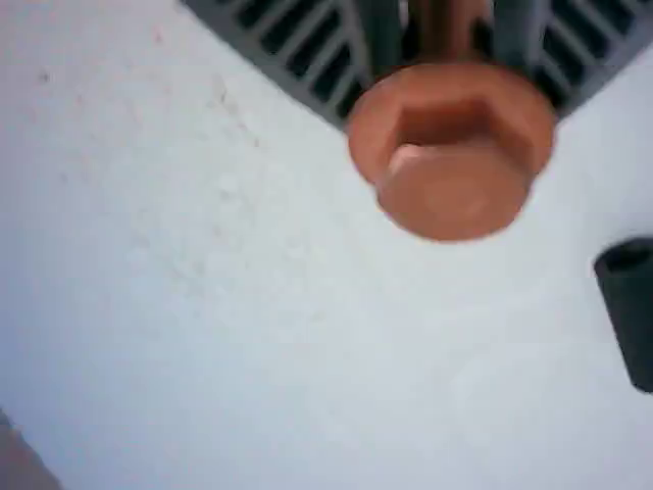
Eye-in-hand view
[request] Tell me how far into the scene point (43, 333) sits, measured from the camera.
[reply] 183 mm.
